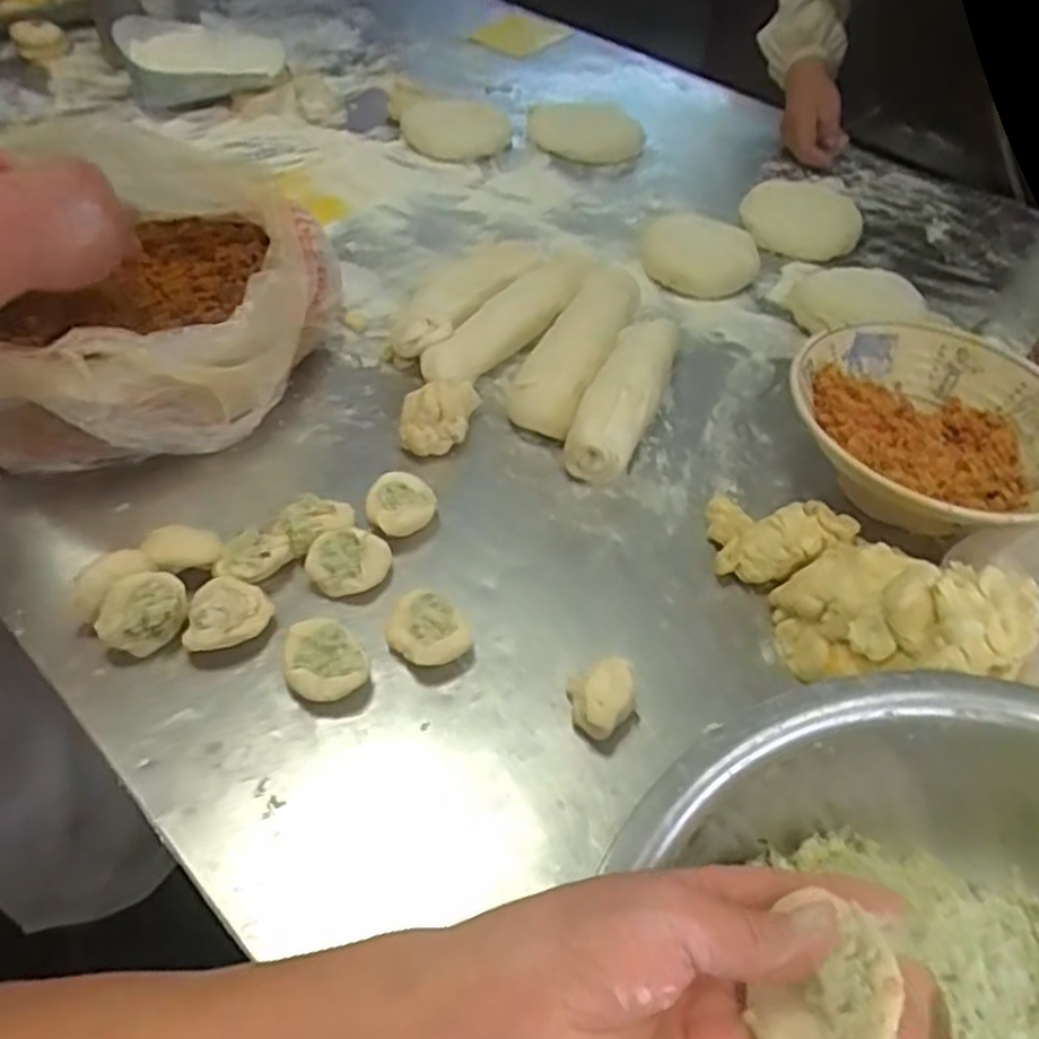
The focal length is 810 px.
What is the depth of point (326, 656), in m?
0.49
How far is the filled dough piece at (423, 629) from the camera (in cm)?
52.7
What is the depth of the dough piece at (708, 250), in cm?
82.0
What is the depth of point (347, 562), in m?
0.54
